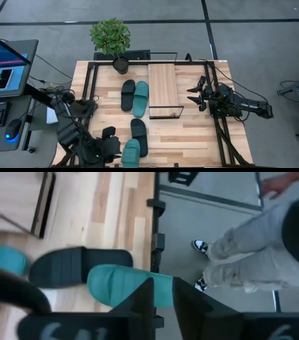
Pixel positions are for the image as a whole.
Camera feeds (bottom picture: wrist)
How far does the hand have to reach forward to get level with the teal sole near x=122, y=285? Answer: 20.8 cm.
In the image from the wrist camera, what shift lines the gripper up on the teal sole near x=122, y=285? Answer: Left 7.5 cm; down 12.4 cm.
